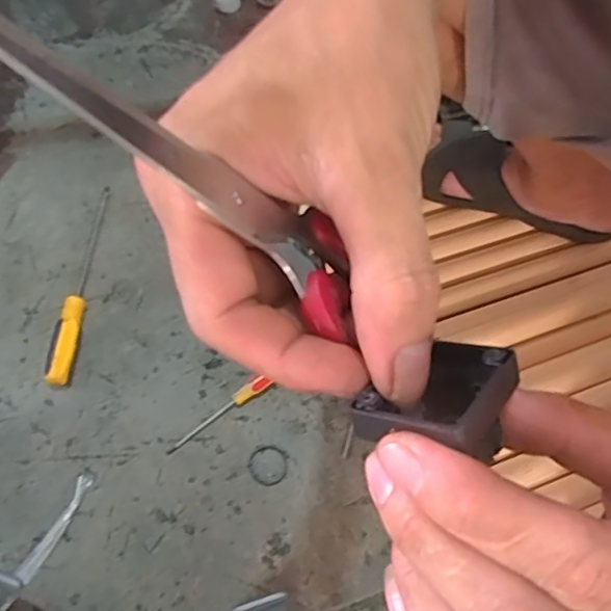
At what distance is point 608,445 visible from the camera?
0.165 m

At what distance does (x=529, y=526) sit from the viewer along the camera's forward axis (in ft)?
0.417

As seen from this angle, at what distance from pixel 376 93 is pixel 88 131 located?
2.078 ft

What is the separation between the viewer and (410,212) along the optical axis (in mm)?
154

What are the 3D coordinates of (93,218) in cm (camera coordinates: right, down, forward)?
(-22.6, -9.2, 65.9)

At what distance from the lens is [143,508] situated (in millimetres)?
524

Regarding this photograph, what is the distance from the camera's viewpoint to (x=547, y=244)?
634 millimetres

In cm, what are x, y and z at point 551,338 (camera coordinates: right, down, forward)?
(22.9, 3.1, 57.9)

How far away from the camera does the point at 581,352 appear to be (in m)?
0.570

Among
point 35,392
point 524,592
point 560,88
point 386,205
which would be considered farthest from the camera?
point 35,392

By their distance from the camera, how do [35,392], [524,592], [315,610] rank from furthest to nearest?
[35,392] > [315,610] > [524,592]

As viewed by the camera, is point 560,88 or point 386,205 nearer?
point 386,205

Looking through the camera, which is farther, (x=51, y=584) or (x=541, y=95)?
(x=51, y=584)

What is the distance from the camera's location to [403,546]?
144mm

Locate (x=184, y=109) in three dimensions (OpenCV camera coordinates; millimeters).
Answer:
(-31, -50, 159)

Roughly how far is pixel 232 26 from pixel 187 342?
1.502ft

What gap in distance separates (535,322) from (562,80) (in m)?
0.254

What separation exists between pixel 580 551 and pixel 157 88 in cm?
74.5

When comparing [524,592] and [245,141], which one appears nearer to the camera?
[524,592]

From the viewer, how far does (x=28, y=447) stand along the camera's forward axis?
54.4 centimetres

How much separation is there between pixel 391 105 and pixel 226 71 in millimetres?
43

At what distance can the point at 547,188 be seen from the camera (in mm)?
563
